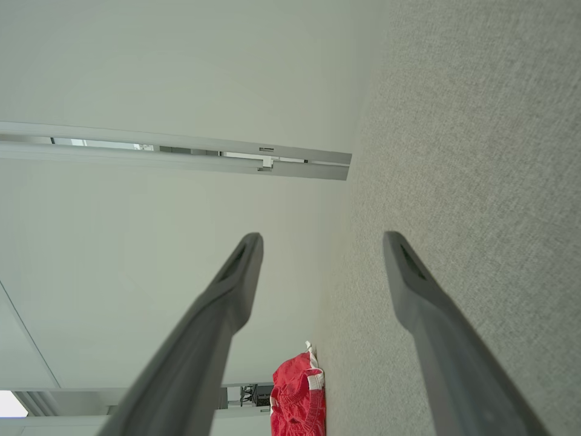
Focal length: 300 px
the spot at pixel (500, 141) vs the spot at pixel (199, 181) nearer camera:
spot at pixel (500, 141)
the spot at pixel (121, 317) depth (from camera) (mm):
1031
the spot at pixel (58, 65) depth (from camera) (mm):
632
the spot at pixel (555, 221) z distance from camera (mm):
123
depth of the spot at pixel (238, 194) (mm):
814
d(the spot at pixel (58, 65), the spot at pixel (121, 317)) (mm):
768
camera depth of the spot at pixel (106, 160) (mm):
744
